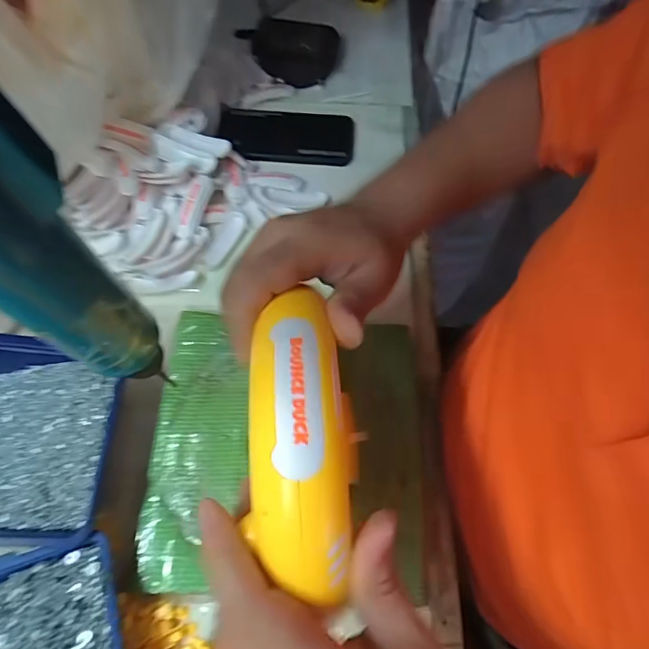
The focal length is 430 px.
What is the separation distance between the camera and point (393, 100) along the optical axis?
551 millimetres

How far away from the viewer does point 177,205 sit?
44.9 cm

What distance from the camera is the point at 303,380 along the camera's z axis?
17.4 centimetres

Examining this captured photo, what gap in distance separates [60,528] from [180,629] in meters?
0.112

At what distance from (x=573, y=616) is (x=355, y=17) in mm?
713

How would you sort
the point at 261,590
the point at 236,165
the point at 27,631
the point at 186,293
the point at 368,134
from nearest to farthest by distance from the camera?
the point at 261,590
the point at 27,631
the point at 186,293
the point at 236,165
the point at 368,134

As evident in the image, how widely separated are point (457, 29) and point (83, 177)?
58.0cm

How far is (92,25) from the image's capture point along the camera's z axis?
1.256 feet

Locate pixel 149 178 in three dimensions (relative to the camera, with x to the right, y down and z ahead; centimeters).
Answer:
(-17.7, -14.8, 43.6)

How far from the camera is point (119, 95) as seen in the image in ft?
1.440

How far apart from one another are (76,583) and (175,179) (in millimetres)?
357

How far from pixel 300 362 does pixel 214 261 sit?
0.289m

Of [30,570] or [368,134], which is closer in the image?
[30,570]

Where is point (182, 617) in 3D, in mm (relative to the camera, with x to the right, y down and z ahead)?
(-104, 214, 315)

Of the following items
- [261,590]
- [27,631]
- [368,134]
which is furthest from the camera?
[368,134]

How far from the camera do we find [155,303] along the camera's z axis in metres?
0.417

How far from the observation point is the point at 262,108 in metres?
0.535

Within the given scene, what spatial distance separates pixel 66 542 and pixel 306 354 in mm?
248

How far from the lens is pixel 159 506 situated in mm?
335

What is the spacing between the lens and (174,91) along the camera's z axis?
0.449 metres

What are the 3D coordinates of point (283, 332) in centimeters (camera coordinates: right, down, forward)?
(-1.8, 0.3, 18.9)

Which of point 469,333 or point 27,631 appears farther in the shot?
point 469,333

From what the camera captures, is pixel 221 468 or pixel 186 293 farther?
pixel 186 293
